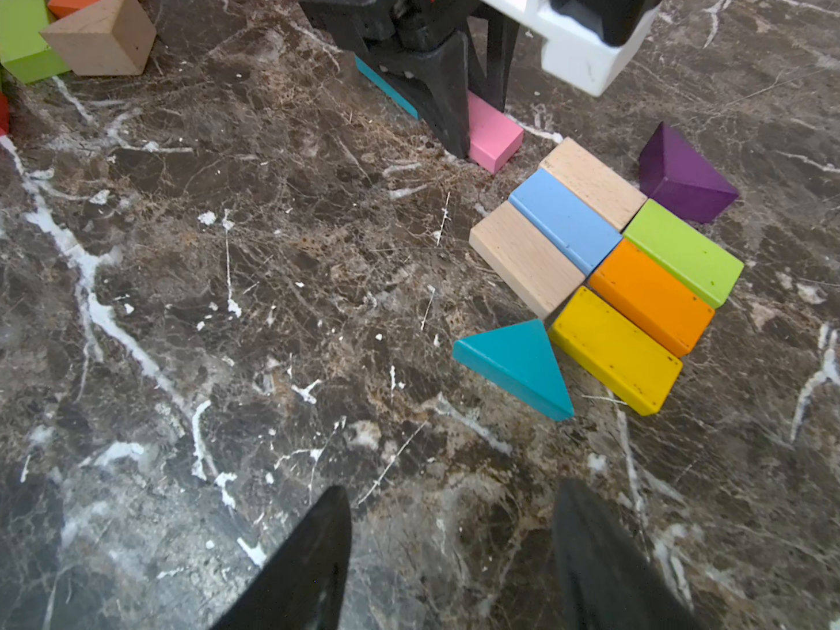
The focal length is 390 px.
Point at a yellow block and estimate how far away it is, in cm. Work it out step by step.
Pixel: (619, 355)
Edges: (596, 378), (636, 326)
Size in the image = sqrt((636 - 596)^2 + (378 - 326)^2) = 66 px
Actual size: about 3.2 cm
Distance = focal length * actual size / size in the image = 390 * 3.2 / 66 = 18.9 cm
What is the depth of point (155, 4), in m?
0.28
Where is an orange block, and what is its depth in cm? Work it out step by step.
Pixel: (642, 290)
Edges: (633, 322), (671, 274)
Size in the image = sqrt((671 - 633)^2 + (322 - 274)^2) = 61 px
Actual size: about 3.2 cm
Distance = focal length * actual size / size in the image = 390 * 3.2 / 61 = 20.5 cm
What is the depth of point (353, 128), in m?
0.25
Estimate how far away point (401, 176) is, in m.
0.24
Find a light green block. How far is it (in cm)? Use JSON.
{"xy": [700, 264], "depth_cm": 20.9}
